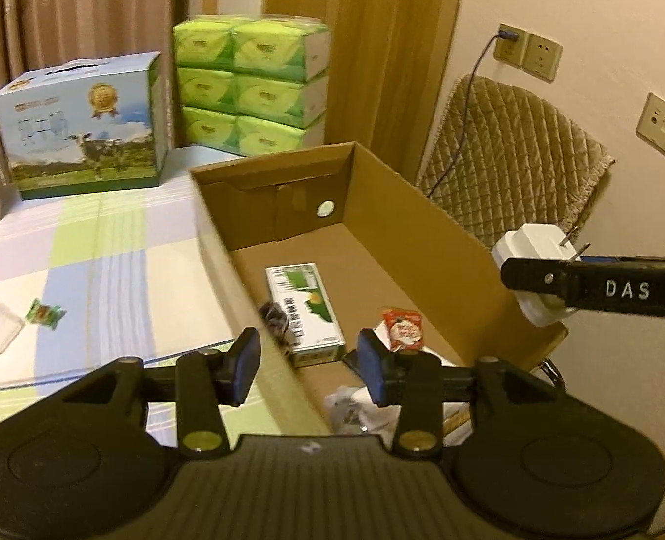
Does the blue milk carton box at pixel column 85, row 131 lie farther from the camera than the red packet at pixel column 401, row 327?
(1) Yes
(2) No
(1) Yes
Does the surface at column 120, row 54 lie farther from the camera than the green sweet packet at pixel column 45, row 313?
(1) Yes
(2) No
(1) Yes
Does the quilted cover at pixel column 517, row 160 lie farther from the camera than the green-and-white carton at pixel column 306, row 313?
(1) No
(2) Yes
(2) Yes
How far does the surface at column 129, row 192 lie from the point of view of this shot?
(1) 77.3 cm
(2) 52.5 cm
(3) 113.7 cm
(2) 52.5 cm
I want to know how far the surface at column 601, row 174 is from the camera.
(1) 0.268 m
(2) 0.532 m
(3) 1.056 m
(2) 0.532 m
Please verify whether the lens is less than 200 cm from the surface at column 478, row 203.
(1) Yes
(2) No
(1) Yes
